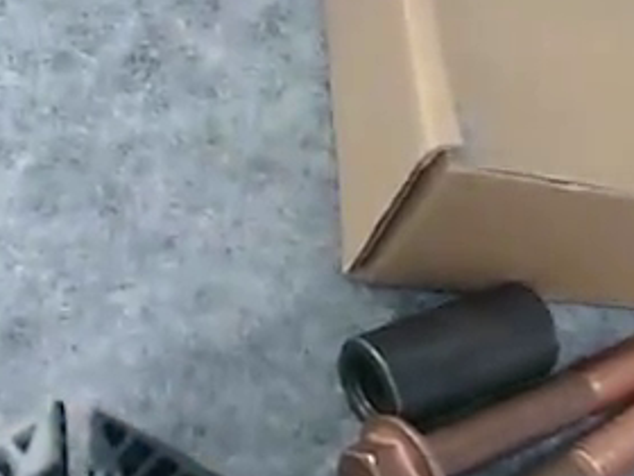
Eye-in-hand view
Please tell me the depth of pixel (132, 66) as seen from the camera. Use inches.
8.0

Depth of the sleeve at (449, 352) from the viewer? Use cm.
17.5

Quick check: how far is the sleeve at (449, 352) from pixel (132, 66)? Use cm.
8.4

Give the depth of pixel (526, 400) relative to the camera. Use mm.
182

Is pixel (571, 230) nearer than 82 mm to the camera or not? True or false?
False.

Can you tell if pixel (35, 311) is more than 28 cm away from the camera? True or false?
False.

